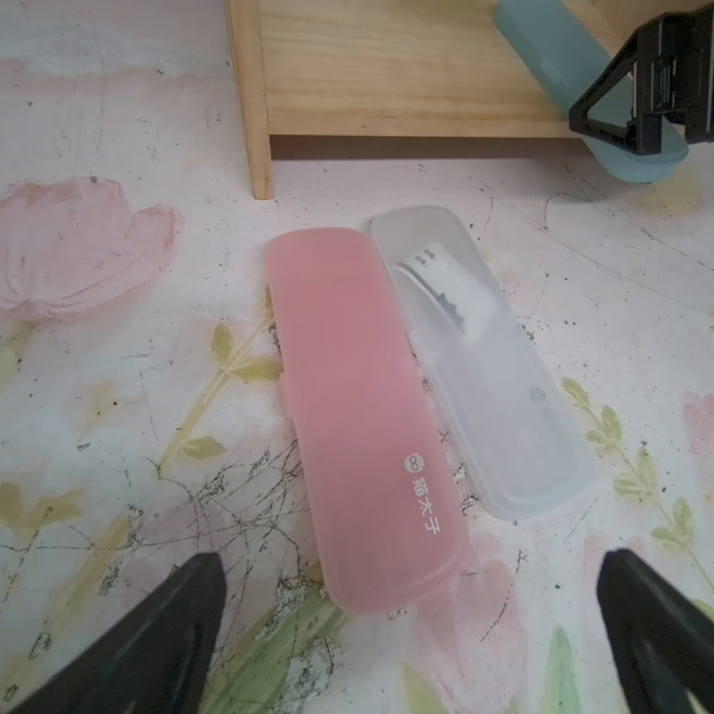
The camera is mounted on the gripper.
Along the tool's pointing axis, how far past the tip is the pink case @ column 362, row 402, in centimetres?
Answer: 12.4 centimetres
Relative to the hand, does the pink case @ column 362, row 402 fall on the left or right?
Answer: Left
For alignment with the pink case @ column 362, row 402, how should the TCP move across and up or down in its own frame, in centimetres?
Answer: Left 2.8 centimetres, then down 3.9 centimetres
